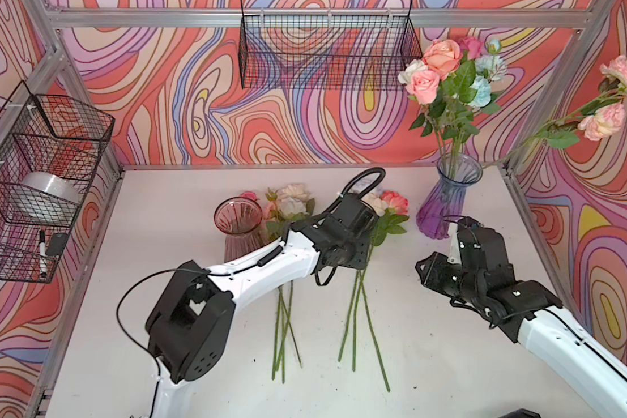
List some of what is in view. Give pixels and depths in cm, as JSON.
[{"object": "hot pink rose stem", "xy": [473, 47], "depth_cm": 88.5}, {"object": "salmon pink rose stem", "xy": [442, 56], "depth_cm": 77.9}, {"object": "silver tape roll", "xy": [42, 187], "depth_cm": 74.7}]
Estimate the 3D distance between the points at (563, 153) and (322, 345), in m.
0.771
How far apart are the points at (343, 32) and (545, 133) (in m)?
0.487
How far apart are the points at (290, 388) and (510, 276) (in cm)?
47.5
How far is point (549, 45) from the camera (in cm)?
99.2
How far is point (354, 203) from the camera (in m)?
0.702
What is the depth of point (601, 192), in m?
0.922
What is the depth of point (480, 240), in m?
0.623
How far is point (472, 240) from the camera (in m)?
0.638
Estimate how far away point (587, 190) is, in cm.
96.7
